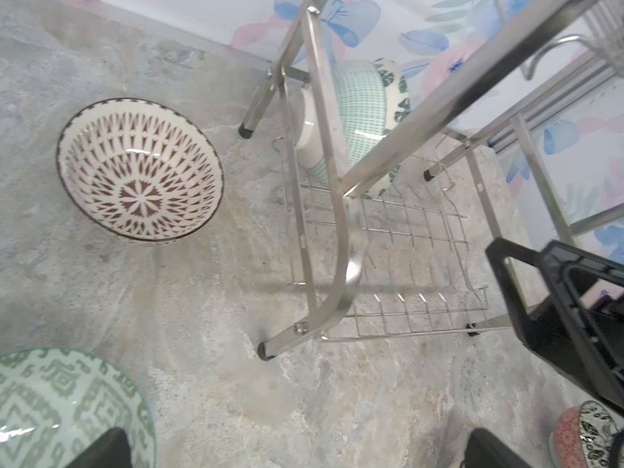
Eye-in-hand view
how far sideways is the brown lattice bowl near 138,163 from the tool tip
Roughly is fine. 137 mm left.
How much further along its pointing direction must the tool tip go to reach the level of the brown lattice bowl near 138,163? Roughly is fine. Approximately 240 mm.
In the hand cam, gripper up or down to aim squarely at the brown lattice bowl near 138,163? Up.
